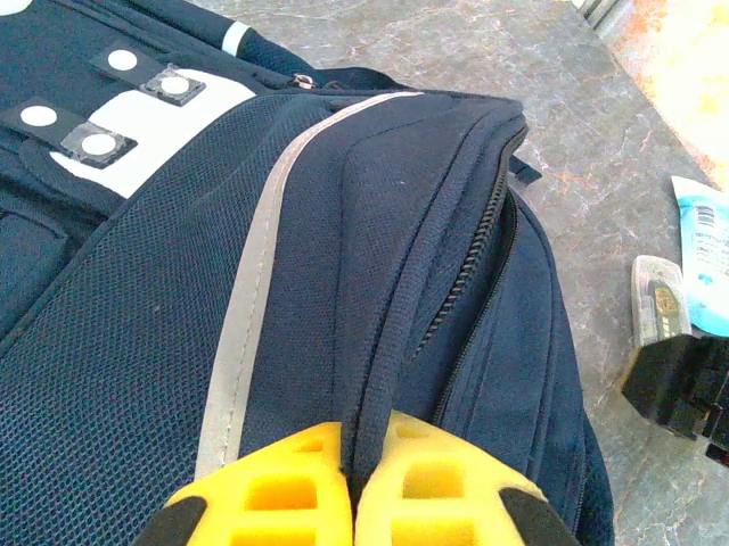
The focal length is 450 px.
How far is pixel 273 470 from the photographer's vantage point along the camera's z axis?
0.072 m

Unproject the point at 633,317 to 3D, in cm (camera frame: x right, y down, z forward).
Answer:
(22.8, 3.6, 36.9)

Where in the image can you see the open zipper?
(478, 245)

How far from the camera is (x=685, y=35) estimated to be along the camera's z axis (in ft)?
1.781

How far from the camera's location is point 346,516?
60 millimetres

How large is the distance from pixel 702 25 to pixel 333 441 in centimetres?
68.6

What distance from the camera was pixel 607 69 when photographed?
0.541 meters

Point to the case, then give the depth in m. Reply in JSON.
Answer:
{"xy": [655, 298], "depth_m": 0.385}

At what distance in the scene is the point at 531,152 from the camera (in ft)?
1.398

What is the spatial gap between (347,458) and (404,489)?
0.010 metres

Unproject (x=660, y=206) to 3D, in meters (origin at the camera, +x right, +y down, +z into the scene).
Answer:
(0.304, -0.069, 0.448)

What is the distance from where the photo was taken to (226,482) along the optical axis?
0.218ft

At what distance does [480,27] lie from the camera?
19.66 inches

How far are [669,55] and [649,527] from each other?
55.7cm

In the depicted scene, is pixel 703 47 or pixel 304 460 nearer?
pixel 304 460

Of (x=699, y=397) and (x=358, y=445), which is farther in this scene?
(x=699, y=397)

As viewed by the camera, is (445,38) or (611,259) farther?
(445,38)

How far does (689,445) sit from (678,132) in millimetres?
428

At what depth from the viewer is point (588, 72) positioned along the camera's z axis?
1.725ft
